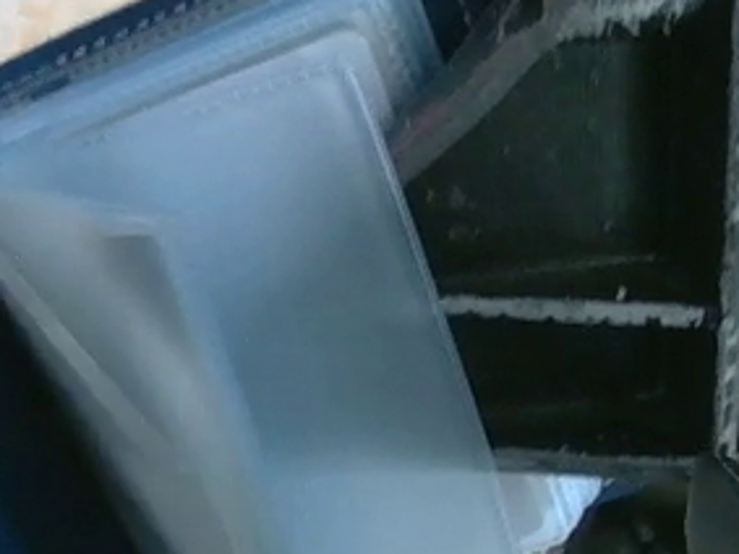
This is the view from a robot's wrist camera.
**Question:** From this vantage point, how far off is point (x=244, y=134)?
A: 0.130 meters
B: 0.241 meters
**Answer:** A

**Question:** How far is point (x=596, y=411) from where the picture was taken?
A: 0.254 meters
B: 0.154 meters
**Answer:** B

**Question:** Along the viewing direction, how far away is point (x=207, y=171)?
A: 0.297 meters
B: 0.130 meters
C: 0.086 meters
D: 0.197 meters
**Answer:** B

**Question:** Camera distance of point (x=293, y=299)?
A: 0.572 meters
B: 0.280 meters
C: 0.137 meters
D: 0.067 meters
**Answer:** C

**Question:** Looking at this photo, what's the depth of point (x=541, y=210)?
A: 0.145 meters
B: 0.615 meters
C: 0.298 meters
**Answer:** A

